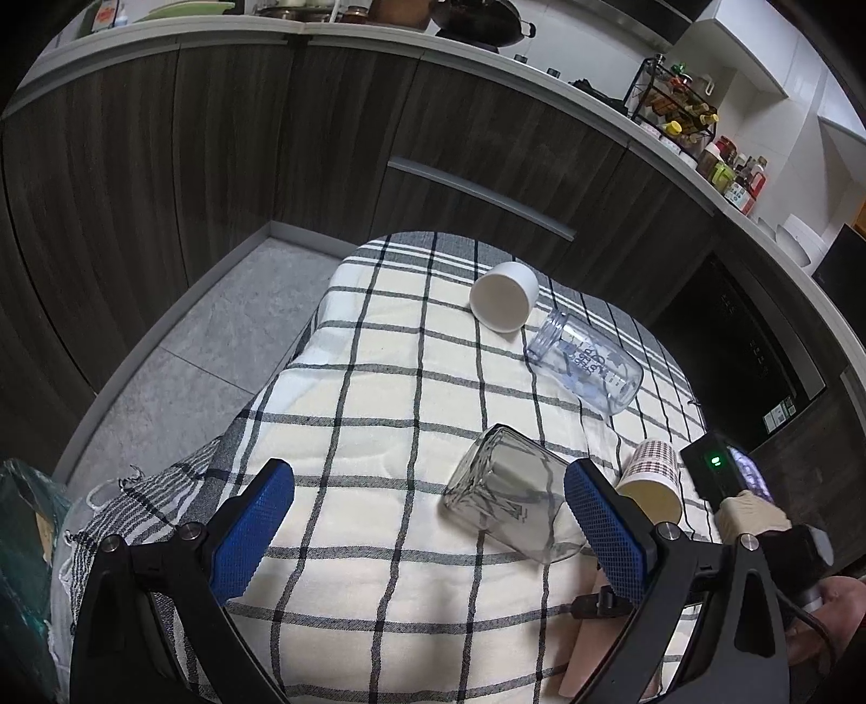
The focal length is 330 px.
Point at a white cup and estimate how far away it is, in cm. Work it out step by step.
Position in the image: (503, 297)
Endpoints: (487, 327), (519, 263)
Apparent span = sqrt((519 - 487)^2 + (327 - 263)^2) = 72 px
True span: about 8.1 cm
Depth = focal length * true span / apparent span = 330 * 8.1 / 72 = 37.1 cm
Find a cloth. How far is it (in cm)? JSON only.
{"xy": [371, 597], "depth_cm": 17.0}
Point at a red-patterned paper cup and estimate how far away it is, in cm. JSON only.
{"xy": [650, 477], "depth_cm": 22.2}
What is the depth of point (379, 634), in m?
0.154
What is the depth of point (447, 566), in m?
0.198
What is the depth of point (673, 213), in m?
0.712
